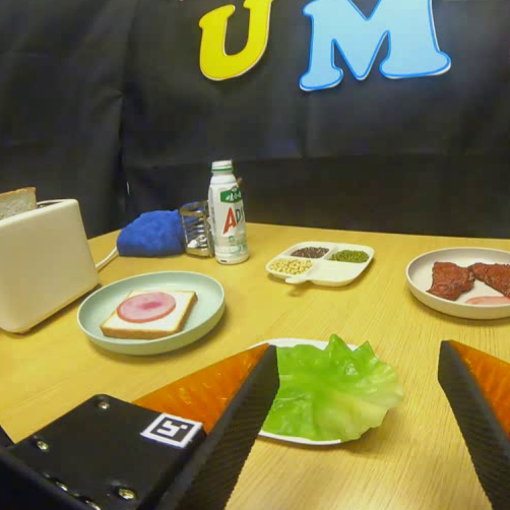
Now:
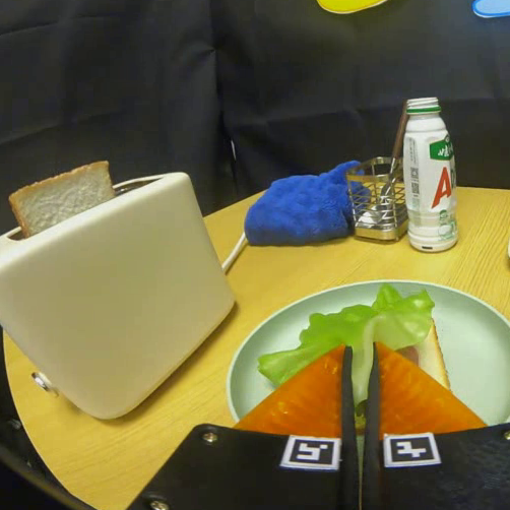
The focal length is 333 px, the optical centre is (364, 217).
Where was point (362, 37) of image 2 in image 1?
[224, 101]
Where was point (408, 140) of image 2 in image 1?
[210, 189]
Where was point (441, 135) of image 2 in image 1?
[229, 186]
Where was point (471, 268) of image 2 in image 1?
[244, 274]
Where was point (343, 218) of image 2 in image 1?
[177, 240]
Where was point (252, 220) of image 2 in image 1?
[122, 238]
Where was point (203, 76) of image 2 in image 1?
[111, 118]
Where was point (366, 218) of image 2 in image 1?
[194, 241]
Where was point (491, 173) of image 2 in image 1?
[300, 213]
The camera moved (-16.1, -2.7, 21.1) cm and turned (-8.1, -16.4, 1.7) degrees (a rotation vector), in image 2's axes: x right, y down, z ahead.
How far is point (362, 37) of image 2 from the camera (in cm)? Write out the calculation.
Match in image 1: (224, 101)
Lens distortion: too large to triangulate
Depth ≈ 62.1 cm
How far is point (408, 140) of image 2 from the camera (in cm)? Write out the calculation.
Match in image 1: (210, 189)
Lens distortion: too large to triangulate
Depth ≈ 36.9 cm
